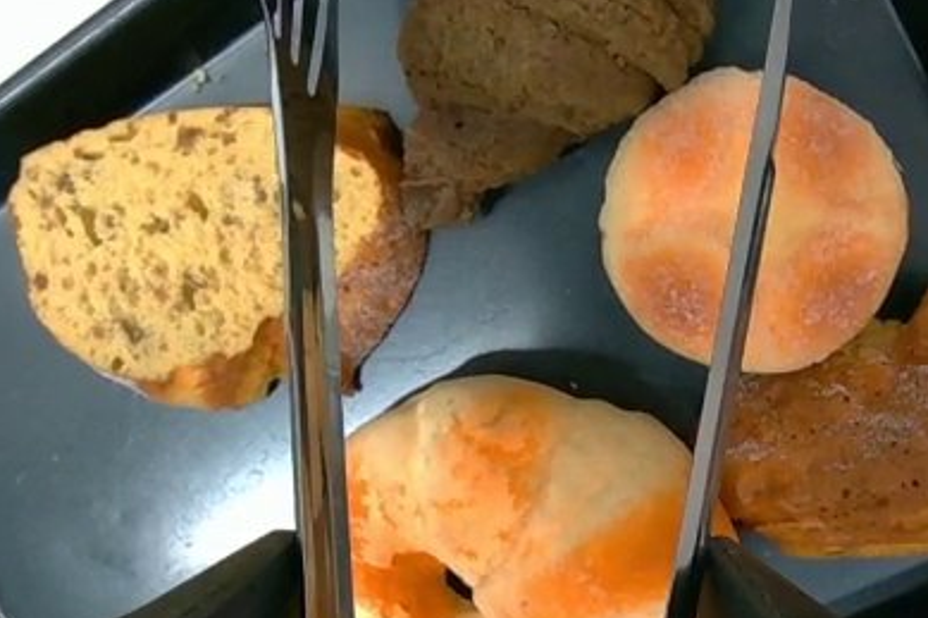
The round bun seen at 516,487 is where the black tray seen at 5,499 has to end up. Which way does it move, left or right?
Options: left | right
right
So in this frame, is the gripper off to the left or the right of the brown slice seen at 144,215?
Options: right | left
right
Compared with the black tray seen at 5,499, is the brown slice down or up in the picture?
Options: down | up
up
If you start at the round bun and move toward the brown slice in the picture, do you go down or up?
Options: down | up
up
